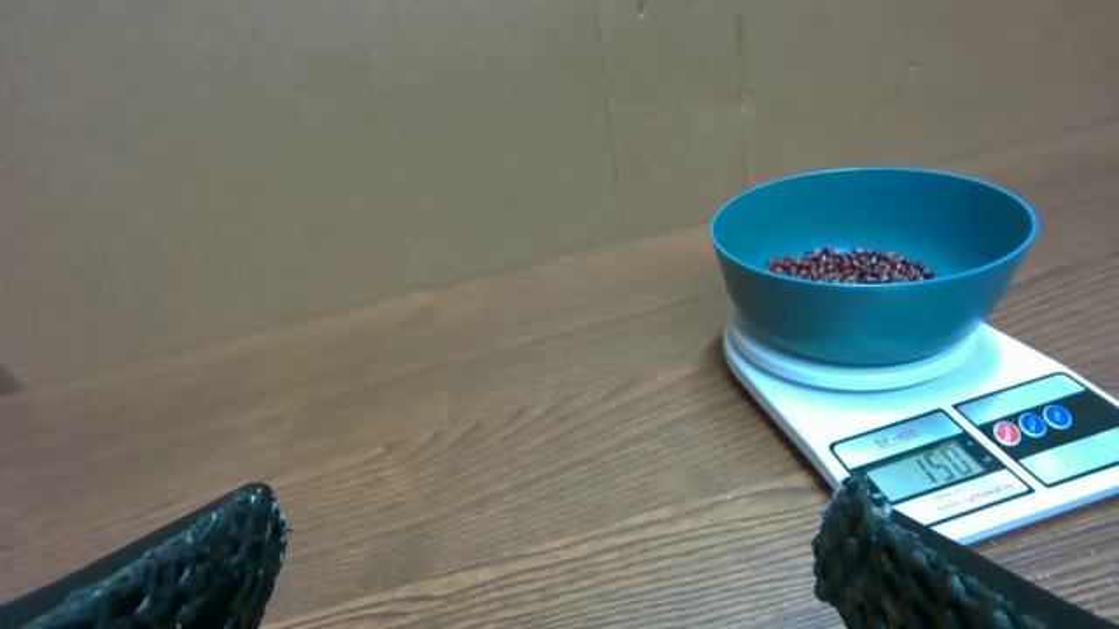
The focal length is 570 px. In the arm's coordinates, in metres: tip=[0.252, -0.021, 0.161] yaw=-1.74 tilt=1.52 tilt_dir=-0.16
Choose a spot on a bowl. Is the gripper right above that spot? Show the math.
Bowl: at (873, 262)
Spot straight below the gripper: below the picture
Offset right in the picture ≈ 0.191 m
Offset up in the picture ≈ 0.284 m
Picture right, in the arm's axes = (cos(yaw), sin(yaw)) = (cos(-1.74), sin(-1.74)) = (-0.168, -0.986)
Picture up, in the arm's axes = (-sin(yaw), cos(yaw)) = (0.986, -0.168)
Move = offset right · picture right + offset up · picture up = 0.191 · (-0.168, -0.986) + 0.284 · (0.986, -0.168) = (0.248, -0.236) m
Goal = tip + move = (0.252, -0.021) + (0.248, -0.236) = (0.500, -0.257) m
Length of the move = √(0.248² + (-0.236)²) = 0.342 m
Lined up (within 0.02 m)? 0.342 ≥ 0.02, so no
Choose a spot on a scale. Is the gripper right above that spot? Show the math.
Scale: at (979, 439)
Spot straight below the gripper: below the picture
Offset right in the picture ≈ 0.185 m
Offset up in the picture ≈ 0.150 m
Picture right, in the arm's axes = (cos(yaw), sin(yaw)) = (cos(-1.74), sin(-1.74)) = (-0.168, -0.986)
Picture up, in the arm's axes = (-sin(yaw), cos(yaw)) = (0.986, -0.168)
Move = offset right · picture right + offset up · picture up = 0.185 · (-0.168, -0.986) + 0.150 · (0.986, -0.168) = (0.117, -0.208) m
Goal = tip + move = (0.252, -0.021) + (0.117, -0.208) = (0.369, -0.229) m
Length of the move = √(0.117² + (-0.208)²) = 0.239 m
Lined up (within 0.02 m)? 0.239 ≥ 0.02, so no
